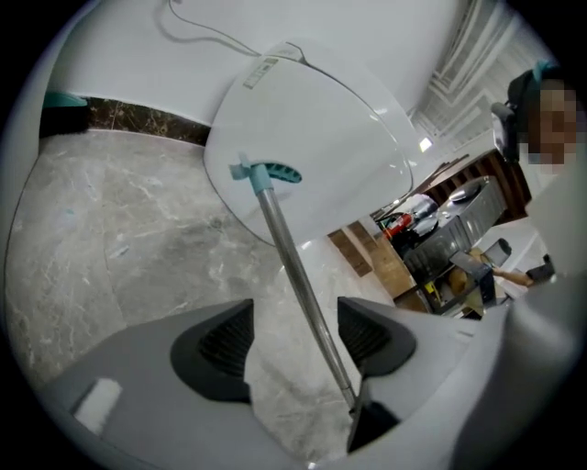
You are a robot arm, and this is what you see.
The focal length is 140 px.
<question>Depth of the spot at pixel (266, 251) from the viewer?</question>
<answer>Looks like 0.377 m.</answer>
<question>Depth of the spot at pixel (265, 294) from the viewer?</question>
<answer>Looks like 0.283 m.</answer>
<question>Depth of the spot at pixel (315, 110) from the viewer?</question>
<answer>Looks like 0.210 m.</answer>
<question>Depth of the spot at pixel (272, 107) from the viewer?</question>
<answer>Looks like 0.235 m.</answer>
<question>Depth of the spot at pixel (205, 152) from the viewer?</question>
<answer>Looks like 0.389 m.</answer>
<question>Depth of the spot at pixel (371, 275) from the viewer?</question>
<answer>Looks like 1.099 m.</answer>
